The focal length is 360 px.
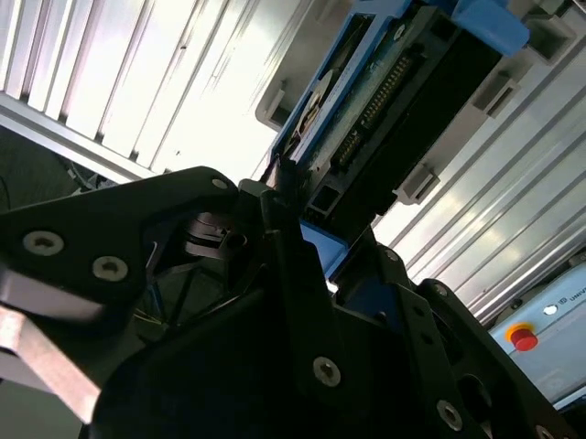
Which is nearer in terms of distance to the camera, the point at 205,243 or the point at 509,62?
the point at 205,243

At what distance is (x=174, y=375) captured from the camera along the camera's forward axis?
61mm

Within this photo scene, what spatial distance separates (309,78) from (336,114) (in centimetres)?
22.8

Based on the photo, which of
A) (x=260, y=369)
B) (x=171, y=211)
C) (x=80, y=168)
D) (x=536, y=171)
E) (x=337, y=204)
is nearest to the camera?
(x=260, y=369)

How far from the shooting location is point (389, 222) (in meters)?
0.442

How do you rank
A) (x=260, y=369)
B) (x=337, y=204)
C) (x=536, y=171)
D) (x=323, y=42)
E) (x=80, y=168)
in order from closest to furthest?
(x=260, y=369) → (x=337, y=204) → (x=323, y=42) → (x=536, y=171) → (x=80, y=168)

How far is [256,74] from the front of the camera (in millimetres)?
358

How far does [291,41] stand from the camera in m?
0.342

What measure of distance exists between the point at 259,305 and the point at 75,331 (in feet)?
0.122

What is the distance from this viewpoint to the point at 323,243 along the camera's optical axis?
0.128 m

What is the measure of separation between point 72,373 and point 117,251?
0.078ft

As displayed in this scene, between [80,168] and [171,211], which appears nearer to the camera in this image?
[171,211]

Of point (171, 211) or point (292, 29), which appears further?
point (292, 29)

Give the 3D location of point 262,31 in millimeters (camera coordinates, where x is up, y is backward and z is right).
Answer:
(174, -338, -28)

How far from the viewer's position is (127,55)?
35.0 cm

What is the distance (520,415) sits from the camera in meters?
0.085

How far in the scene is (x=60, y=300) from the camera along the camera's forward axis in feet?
0.208

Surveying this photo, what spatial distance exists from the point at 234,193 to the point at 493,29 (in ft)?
0.280

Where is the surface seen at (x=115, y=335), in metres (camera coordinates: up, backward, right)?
(-0.023, -0.069, -0.034)

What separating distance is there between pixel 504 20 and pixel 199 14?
30.7 centimetres

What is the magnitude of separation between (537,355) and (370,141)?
0.552 m

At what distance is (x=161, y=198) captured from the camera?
0.312 feet

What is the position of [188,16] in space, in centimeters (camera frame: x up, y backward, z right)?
(18.6, -33.2, -9.6)
